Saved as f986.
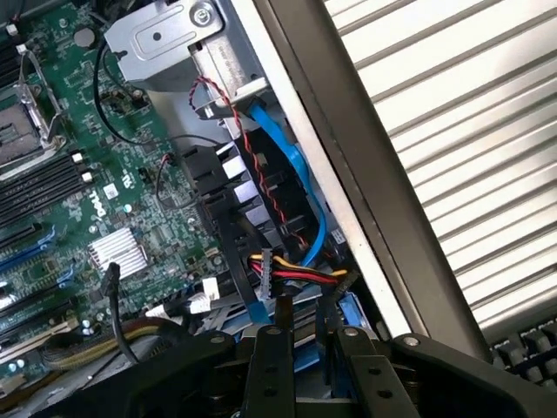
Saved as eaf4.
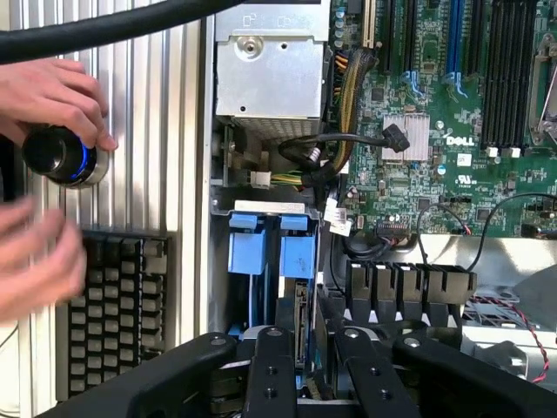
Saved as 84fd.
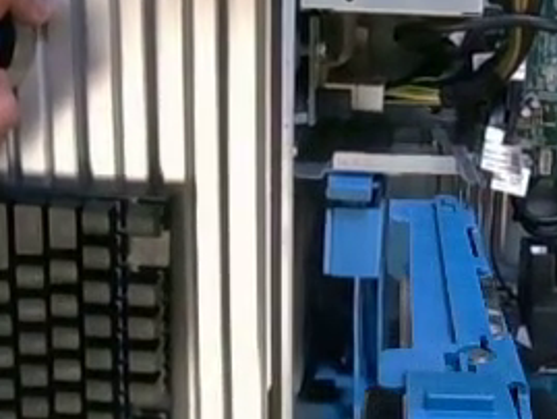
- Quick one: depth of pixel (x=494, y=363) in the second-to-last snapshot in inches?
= 9
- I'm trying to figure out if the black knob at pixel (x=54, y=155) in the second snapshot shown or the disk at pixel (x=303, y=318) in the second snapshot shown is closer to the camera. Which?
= disk
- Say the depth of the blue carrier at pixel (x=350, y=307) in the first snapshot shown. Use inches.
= 8
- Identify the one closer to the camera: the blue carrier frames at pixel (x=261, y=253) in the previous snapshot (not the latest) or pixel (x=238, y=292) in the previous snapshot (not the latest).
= blue carrier frames at pixel (x=261, y=253) in the previous snapshot (not the latest)
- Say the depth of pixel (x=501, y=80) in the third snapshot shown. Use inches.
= 14
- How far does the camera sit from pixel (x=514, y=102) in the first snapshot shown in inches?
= 14
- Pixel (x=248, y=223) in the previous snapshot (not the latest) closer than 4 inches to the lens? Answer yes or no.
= No
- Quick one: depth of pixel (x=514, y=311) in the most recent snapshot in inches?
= 15
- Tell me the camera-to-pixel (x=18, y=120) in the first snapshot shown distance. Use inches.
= 13
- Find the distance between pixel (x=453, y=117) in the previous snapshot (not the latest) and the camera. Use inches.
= 13
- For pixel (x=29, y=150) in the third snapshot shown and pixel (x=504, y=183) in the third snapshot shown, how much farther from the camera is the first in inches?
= 5
